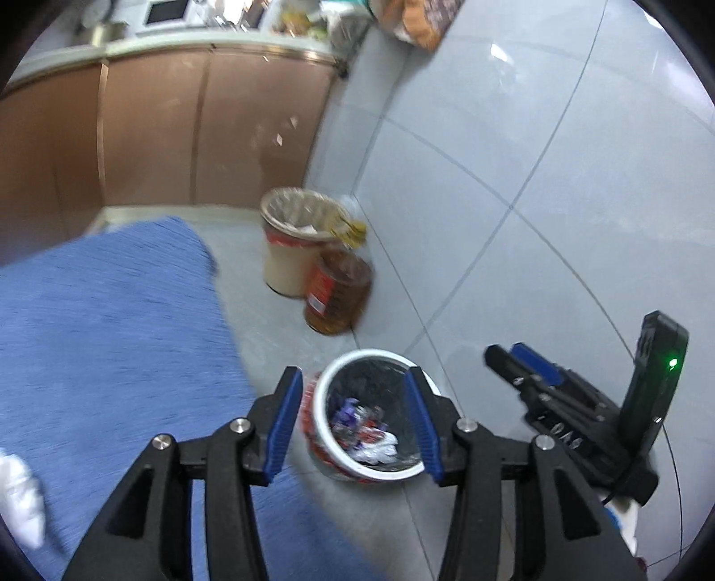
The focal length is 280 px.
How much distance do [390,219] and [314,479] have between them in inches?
26.45

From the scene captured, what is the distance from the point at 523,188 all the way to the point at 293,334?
27.65 inches

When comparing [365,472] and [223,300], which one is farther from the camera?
[223,300]

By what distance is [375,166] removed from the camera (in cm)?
77.3

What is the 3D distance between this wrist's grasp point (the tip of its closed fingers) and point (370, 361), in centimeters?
39.7

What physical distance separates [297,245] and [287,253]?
50 millimetres

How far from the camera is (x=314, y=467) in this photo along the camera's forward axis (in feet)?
1.82

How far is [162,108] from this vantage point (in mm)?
595

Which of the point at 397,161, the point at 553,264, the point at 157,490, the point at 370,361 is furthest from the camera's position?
the point at 397,161

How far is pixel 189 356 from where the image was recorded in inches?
7.72

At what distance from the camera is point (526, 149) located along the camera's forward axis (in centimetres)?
30.8

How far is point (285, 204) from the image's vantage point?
32.68 inches

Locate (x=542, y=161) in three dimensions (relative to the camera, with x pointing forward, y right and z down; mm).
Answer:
(287, 269, -200)

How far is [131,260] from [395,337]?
1.891 ft

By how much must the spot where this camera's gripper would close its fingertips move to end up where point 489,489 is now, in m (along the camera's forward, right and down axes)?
(-0.080, 0.034, 0.012)

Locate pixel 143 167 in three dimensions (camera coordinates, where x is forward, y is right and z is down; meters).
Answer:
(0.727, -0.811, -0.510)

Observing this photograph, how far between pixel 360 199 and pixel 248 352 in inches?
23.42

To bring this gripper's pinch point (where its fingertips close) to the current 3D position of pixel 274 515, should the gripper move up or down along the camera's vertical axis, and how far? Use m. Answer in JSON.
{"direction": "down", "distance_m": 0.110}

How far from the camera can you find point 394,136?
26.19 inches

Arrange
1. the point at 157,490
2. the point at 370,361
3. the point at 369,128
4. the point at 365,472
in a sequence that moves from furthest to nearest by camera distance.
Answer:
1. the point at 369,128
2. the point at 370,361
3. the point at 365,472
4. the point at 157,490

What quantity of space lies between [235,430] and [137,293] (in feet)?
0.76

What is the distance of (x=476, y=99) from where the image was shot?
1.250ft

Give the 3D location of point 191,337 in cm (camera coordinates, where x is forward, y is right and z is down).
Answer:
(20.8, -14.2, 3.2)

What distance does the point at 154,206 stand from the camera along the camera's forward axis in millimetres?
868

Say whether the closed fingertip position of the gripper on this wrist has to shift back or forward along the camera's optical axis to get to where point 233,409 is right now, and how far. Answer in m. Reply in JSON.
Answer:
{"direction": "forward", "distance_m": 0.051}

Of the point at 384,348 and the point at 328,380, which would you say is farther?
the point at 384,348
